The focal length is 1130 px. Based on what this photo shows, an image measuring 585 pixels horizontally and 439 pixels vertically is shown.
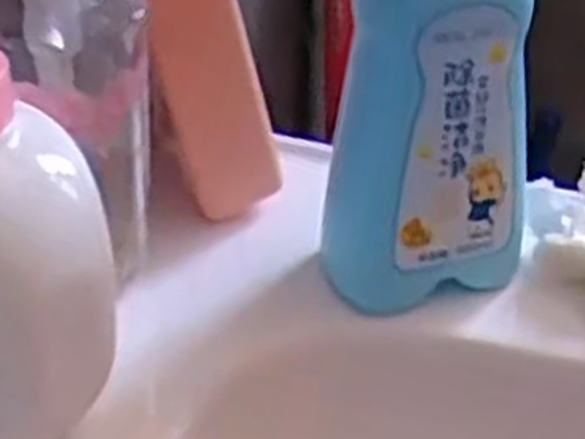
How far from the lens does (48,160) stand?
0.379 meters

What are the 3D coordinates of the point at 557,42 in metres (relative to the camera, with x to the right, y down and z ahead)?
(0.329, -0.221, 1.377)

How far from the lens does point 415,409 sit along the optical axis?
1.542 ft

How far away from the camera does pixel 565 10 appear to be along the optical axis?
132.4 centimetres

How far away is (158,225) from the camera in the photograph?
1.672ft

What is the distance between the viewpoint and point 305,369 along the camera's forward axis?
1.532 feet

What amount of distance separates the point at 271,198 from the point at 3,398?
0.191 metres

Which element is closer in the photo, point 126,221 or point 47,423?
point 47,423

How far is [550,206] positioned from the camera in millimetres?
492

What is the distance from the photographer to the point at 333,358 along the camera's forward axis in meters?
0.467

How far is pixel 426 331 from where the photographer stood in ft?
1.521

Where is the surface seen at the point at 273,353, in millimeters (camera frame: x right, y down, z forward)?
(-7, 54, 464)

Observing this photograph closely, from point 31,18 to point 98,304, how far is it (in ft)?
0.352

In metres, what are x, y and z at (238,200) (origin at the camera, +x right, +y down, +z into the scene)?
(-0.024, -0.009, 0.520)

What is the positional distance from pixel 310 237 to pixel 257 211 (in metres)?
0.027

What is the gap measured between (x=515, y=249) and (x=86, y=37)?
7.66 inches

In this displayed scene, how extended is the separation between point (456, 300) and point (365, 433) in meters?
0.066

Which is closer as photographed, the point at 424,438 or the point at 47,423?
the point at 47,423

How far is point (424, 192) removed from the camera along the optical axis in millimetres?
438

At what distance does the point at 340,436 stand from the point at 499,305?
0.085 metres
